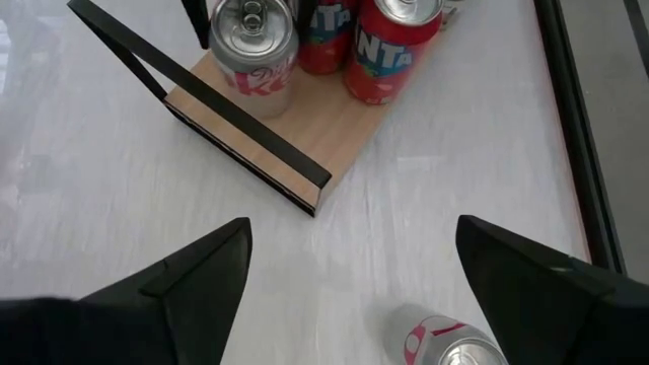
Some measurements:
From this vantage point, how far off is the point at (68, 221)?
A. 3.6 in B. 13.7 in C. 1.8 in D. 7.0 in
B
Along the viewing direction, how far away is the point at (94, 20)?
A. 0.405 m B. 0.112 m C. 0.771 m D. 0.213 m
D
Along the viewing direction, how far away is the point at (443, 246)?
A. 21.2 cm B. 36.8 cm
B
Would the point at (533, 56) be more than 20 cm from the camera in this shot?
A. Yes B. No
A
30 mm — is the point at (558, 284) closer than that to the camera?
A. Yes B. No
B
